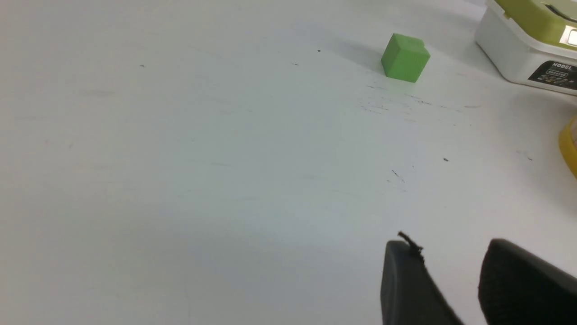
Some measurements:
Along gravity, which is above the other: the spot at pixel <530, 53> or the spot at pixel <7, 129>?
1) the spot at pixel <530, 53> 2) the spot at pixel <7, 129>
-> 1
